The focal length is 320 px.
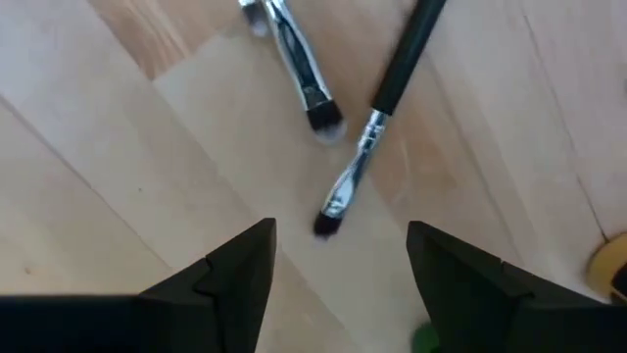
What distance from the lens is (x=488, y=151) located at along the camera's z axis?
4.44 inches

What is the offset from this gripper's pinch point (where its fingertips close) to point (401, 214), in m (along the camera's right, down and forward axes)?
(0.023, -0.005, 0.013)

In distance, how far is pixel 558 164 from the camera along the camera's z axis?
0.115 metres

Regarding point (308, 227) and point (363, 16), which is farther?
point (308, 227)

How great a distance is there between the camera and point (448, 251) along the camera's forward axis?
0.081 metres

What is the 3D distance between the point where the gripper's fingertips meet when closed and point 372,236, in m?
0.021

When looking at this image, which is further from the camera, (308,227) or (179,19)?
(308,227)

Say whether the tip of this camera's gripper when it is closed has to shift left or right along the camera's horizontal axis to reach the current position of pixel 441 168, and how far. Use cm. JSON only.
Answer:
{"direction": "right", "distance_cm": 3.5}

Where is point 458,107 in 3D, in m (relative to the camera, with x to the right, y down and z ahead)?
(0.049, -0.024, 0.107)

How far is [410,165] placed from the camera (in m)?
0.115

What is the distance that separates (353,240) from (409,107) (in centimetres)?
5.5

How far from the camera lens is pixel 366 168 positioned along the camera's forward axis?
115mm

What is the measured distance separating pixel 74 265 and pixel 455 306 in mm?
143

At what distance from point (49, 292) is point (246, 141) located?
0.365ft

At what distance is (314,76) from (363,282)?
85 millimetres

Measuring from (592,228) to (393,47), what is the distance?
10.7cm

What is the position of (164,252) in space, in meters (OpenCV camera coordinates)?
(-0.060, 0.030, 0.128)

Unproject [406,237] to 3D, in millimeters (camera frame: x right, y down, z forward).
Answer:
(34, 22, 119)

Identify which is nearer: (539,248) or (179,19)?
(179,19)

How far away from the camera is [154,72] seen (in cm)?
10.3

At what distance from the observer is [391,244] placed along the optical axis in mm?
127

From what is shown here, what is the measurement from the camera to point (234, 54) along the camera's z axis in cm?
10.1

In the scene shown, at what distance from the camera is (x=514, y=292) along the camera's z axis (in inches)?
2.39

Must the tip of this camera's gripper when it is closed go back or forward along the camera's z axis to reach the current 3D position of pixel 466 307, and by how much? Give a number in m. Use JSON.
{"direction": "back", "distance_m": 0.036}

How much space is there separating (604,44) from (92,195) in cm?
18.2
